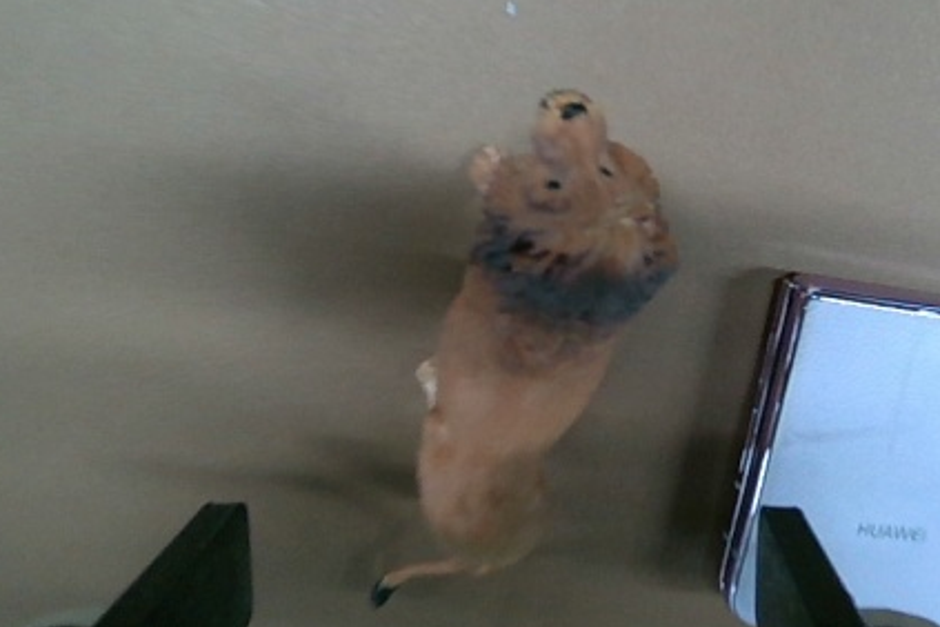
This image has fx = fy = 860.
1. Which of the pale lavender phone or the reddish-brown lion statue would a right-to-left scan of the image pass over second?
The reddish-brown lion statue
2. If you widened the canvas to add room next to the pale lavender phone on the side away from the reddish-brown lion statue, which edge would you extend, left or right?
Right
